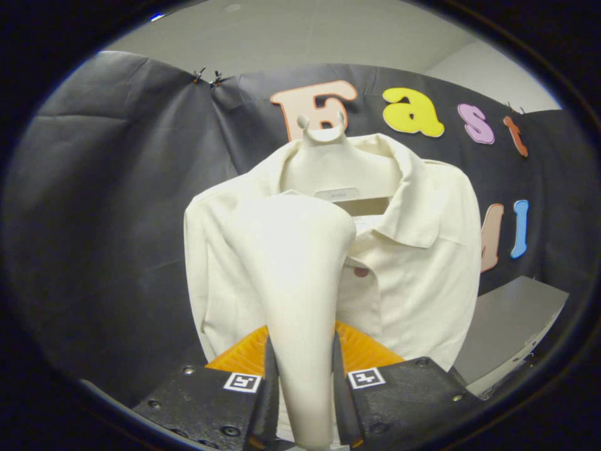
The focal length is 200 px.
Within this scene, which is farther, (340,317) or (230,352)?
(340,317)

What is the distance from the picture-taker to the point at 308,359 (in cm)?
8.4

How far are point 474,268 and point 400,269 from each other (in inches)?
5.05

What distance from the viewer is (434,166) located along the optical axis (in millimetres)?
216

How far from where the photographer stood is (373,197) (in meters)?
0.208

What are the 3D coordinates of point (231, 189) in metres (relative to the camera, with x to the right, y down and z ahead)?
(-0.082, -0.049, 0.228)

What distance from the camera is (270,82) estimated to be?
551 millimetres

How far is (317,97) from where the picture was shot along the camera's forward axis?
21.30 inches

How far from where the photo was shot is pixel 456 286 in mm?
185

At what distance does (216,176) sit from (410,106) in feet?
2.322

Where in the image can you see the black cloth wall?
(107, 207)

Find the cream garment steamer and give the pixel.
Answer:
(291, 262)

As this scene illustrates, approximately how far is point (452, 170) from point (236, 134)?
62.5 cm

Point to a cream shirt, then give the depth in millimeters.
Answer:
(419, 262), 189 millimeters

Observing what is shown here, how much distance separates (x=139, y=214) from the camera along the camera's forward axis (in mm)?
311

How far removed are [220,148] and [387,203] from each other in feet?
1.824

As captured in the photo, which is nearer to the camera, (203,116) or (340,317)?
(340,317)

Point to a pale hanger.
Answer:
(324, 134)

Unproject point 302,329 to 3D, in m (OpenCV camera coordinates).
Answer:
(0.001, 0.061, 0.090)

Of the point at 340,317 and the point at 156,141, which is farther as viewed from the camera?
the point at 156,141

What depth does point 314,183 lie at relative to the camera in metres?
0.226
